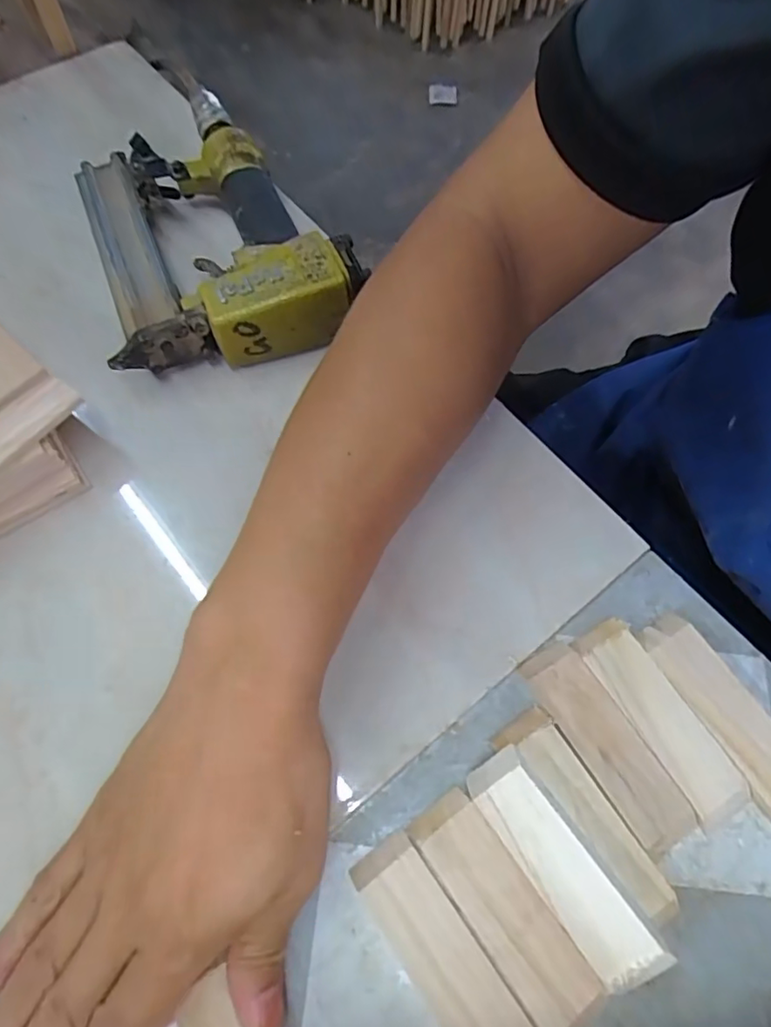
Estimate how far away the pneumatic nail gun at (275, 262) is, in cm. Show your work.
Edge pixels: (93, 240), (351, 240)
Physical size: about 17.1 cm
Apparent size = 351 - 93 = 258 px
Focal length: about 560 px
Depth = focal length * physical size / apparent size = 560 * 17.1 / 258 = 37.1 cm
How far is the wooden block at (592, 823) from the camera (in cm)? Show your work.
Edge pixels: (512, 722), (678, 908)
Physical size: about 11.2 cm
Apparent size = sqrt((678 - 512)^2 + (908 - 722)^2) = 249 px
Depth = focal length * physical size / apparent size = 560 * 11.2 / 249 = 25.2 cm
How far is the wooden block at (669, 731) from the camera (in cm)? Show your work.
Edge pixels: (596, 628), (732, 810)
Physical size: about 11.0 cm
Apparent size = sqrt((732 - 596)^2 + (810 - 628)^2) = 227 px
Depth = focal length * physical size / apparent size = 560 * 11.0 / 227 = 27.1 cm
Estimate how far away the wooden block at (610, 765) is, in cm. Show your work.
Edge pixels: (543, 655), (679, 841)
Physical size: about 10.9 cm
Apparent size = sqrt((679 - 543)^2 + (841 - 655)^2) = 230 px
Depth = focal length * physical size / apparent size = 560 * 10.9 / 230 = 26.5 cm
